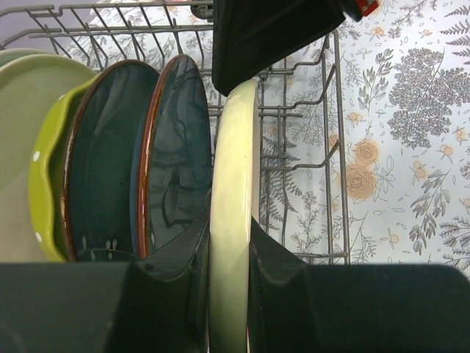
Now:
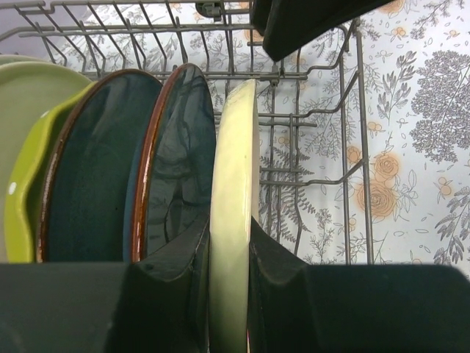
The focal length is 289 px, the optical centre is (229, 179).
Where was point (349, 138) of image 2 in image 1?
[332, 128]
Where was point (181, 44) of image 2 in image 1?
[178, 44]
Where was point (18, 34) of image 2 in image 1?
[28, 35]
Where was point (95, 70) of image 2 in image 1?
[98, 69]
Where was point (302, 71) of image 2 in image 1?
[289, 67]
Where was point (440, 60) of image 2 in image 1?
[415, 57]
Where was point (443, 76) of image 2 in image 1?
[417, 71]
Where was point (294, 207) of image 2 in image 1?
[282, 190]
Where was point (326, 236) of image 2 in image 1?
[312, 216]
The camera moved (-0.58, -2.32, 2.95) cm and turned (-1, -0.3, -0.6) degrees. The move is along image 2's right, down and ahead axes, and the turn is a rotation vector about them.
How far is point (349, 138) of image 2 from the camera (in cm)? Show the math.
Same point in image 1: (332, 128)
Lens distortion: small
Without the rotation = (332, 128) rotated by (1, 0.3, 0.6) degrees = (335, 124)
Disparity in x = 335 - 349 = -14 px
Pixels from centre = 335 - 229 = 106 px
Depth = (focal length · move right - pixels from centre · move ahead) / disparity = (289 · (-0.58) - 106 · 2.95) / (-14) = (-167.62 - 312.7) / (-14) = -480.32 / (-14) = 34.3 cm
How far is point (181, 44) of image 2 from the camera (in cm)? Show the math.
Same point in image 1: (178, 44)
Lens distortion: small
Without the rotation = (178, 44) rotated by (1, 0.3, 0.6) degrees = (181, 37)
Disparity in y = 37 - 44 = -7 px, too small to triangulate
Depth ≈ 34.8 cm
